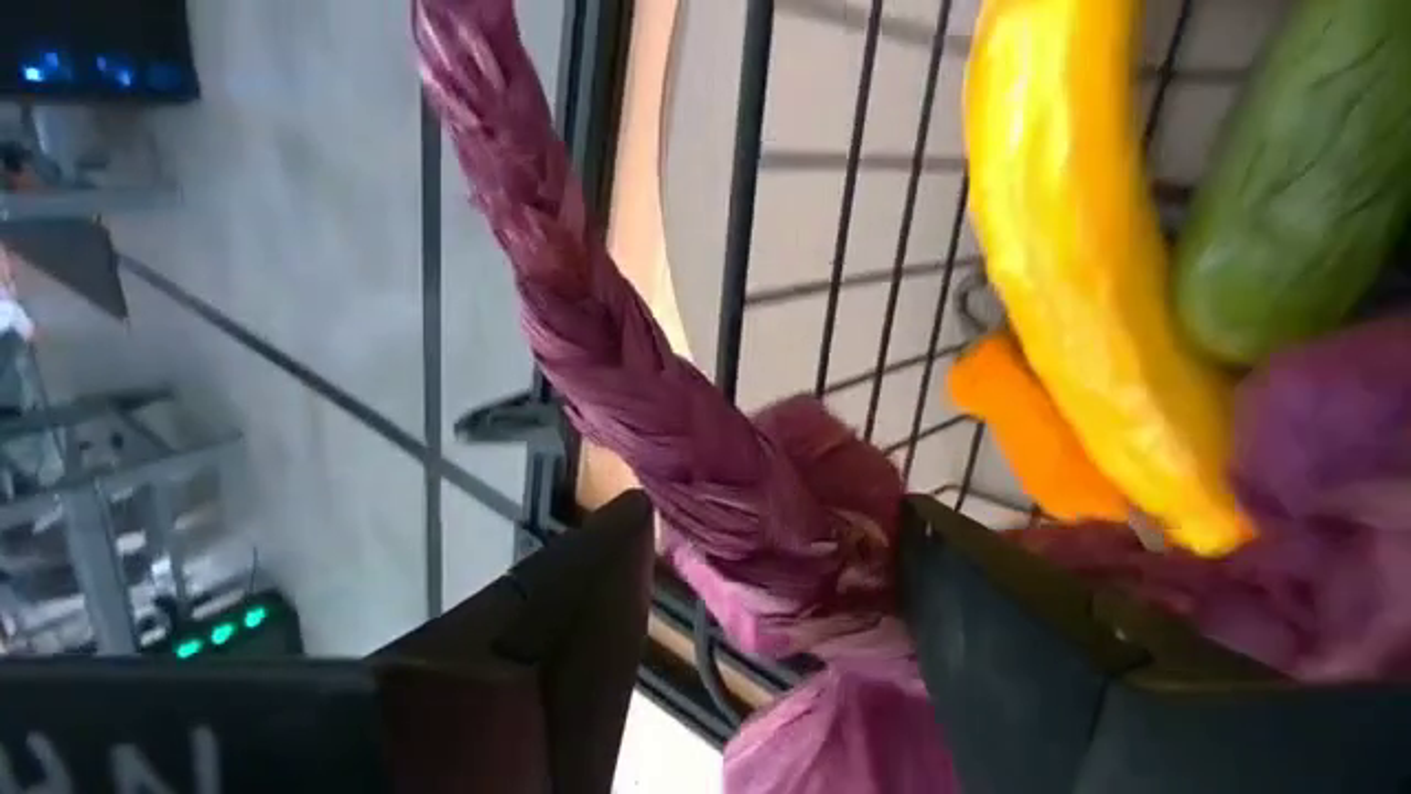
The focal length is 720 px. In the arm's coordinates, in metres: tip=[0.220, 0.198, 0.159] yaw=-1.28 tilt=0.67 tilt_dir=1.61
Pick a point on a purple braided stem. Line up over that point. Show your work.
Purple braided stem: pixel (772, 519)
Where the gripper would land: (792, 521)
Error right in the image ≈ -0.002 m
Error up in the image ≈ 0.001 m
Image right, in the arm's axes = (cos(yaw), sin(yaw)) = (cos(-1.28), sin(-1.28)) = (0.287, -0.958)
Image up, in the arm's axes = (-sin(yaw), cos(yaw)) = (0.958, 0.287)
Move = error right × image right + error up × image up = -0.002 × (0.287, -0.958) + 0.001 × (0.958, 0.287) = (0.000, 0.002) m
Target = tip + move = (0.220, 0.198) + (0.000, 0.002) = (0.220, 0.200) m
Distance to move = √(0.000² + 0.002²) = 0.002 m
Lined up to begin with (within 0.02 m)? 0.002 < 0.02, so yes
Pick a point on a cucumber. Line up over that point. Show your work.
Cucumber: pixel (1301, 177)
Where the gripper would land: (792, 521)
Error right in the image ≈ 0.059 m
Error up in the image ≈ 0.058 m
Image right, in the arm's axes = (cos(yaw), sin(yaw)) = (cos(-1.28), sin(-1.28)) = (0.287, -0.958)
Image up, in the arm's axes = (-sin(yaw), cos(yaw)) = (0.958, 0.287)
Move = error right × image right + error up × image up = 0.059 × (0.287, -0.958) + 0.058 × (0.958, 0.287) = (0.072, -0.040) m
Target = tip + move = (0.220, 0.198) + (0.072, -0.040) = (0.292, 0.158) m
Distance to move = √(0.072² + (-0.040)²) = 0.082 m
Lined up to begin with (within 0.02 m)? 0.082 ≥ 0.02, so no
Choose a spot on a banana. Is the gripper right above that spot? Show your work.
Banana: pixel (1081, 290)
Where the gripper would land: (792, 521)
Error right in the image ≈ 0.018 m
Error up in the image ≈ 0.033 m
Image right, in the arm's axes = (cos(yaw), sin(yaw)) = (cos(-1.28), sin(-1.28)) = (0.287, -0.958)
Image up, in the arm's axes = (-sin(yaw), cos(yaw)) = (0.958, 0.287)
Move = error right × image right + error up × image up = 0.018 × (0.287, -0.958) + 0.033 × (0.958, 0.287) = (0.037, -0.008) m
Target = tip + move = (0.220, 0.198) + (0.037, -0.008) = (0.257, 0.190) m
Distance to move = √(0.037² + (-0.008)²) = 0.038 m
Lined up (within 0.02 m)? 0.038 ≥ 0.02, so no
